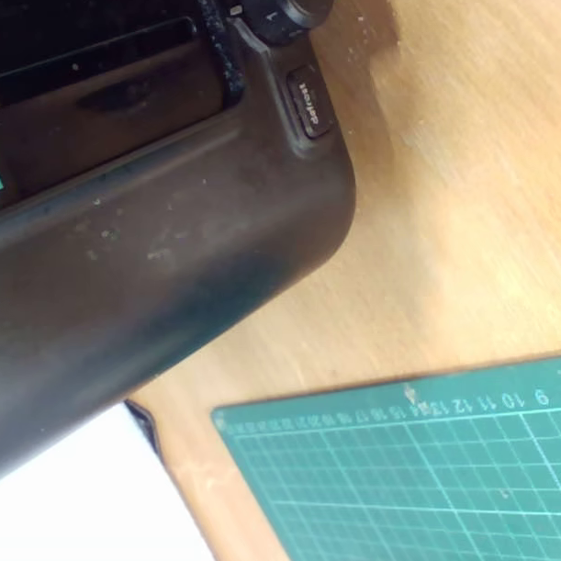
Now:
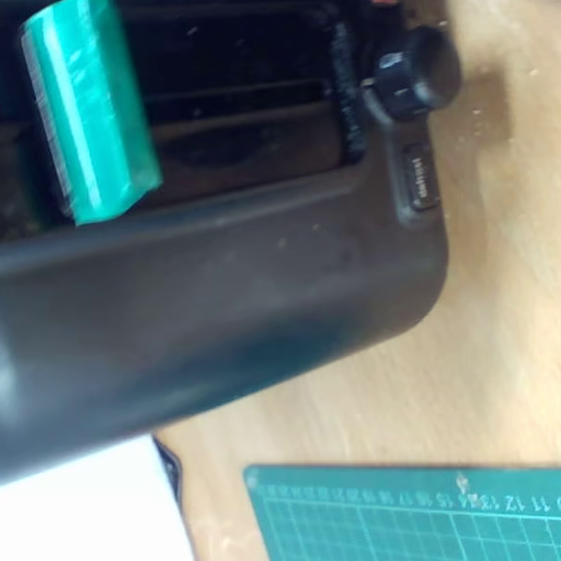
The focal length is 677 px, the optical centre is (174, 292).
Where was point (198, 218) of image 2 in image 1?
[72, 200]
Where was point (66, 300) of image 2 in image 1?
out of view
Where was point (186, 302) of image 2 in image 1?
[78, 292]
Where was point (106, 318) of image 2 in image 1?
out of view
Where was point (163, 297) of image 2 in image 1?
[51, 292]
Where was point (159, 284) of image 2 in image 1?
[43, 280]
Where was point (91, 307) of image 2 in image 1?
out of view
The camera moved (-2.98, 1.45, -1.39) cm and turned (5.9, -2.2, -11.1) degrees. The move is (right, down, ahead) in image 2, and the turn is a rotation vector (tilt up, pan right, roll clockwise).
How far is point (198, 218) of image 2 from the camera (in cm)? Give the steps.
Match in image 1: (72, 200)
Lens distortion: small
Without the rotation = (72, 200) rotated by (-5.9, 2.2, 11.1) degrees = (112, 255)
Parallax in x = 112 - 198 = -86 px
Pixels from centre = 112 - 174 = -62 px
Depth = (focal length * move right - pixels from centre * move ahead) / parallax = (677 * (-2.98) - (-62) * (-1.39)) / (-86) = (-2017.46 - 86.18) / (-86) = -2103.64 / (-86) = 24.5 cm
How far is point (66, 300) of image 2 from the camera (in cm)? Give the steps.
Match in image 1: out of view, so can't triangulate
Depth by eye: about 22.0 cm
